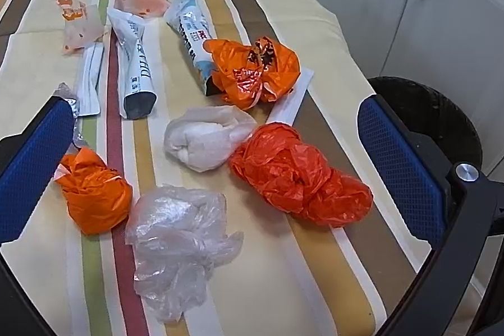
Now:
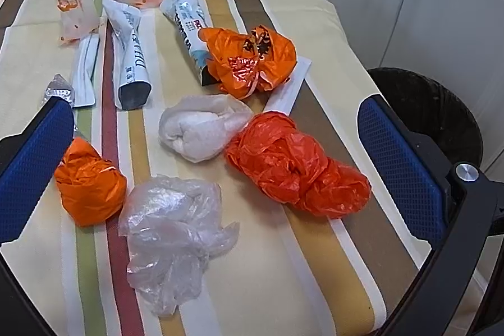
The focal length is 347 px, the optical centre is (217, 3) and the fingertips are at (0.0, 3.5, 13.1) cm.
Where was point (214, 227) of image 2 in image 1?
[219, 235]
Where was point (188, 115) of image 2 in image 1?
[193, 126]
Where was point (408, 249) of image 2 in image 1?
[407, 256]
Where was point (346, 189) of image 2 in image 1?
[348, 199]
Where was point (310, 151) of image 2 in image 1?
[313, 162]
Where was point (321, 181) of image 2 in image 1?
[324, 191]
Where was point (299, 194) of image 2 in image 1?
[302, 204]
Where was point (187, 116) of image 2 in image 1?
[192, 127]
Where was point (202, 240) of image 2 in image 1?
[207, 249]
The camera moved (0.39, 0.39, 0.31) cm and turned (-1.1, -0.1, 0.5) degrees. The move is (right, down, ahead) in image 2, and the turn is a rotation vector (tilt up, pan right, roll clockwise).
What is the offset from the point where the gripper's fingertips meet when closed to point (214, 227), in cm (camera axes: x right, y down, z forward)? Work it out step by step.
Match in image 1: (219, 235)
Lens distortion: too large to triangulate
Depth ≈ 16.0 cm
Right of the camera ≈ -0.2 cm
Down from the camera ≈ 12.1 cm
From the fingertips = (right, down, depth) - fingertips = (-0.2, 12.1, 16.0) - (0.0, 3.5, 13.1) = (-0.2, 8.6, 2.9) cm
Between the fingers? no
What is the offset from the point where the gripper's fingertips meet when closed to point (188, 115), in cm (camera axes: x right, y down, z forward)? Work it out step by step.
Match in image 1: (193, 126)
Lens distortion: small
Corrected for the turn = (193, 126) rotated by (1.1, 0.1, -0.5) degrees = (195, 119)
Shift in x = 195 - 188 = 7 px, too small to triangulate
Depth ≈ 20.7 cm
Right of the camera ≈ -1.8 cm
Down from the camera ≈ 7.0 cm
From the fingertips = (right, down, depth) - fingertips = (-1.8, 7.0, 20.7) - (0.0, 3.5, 13.1) = (-1.8, 3.5, 7.6) cm
Between the fingers? no
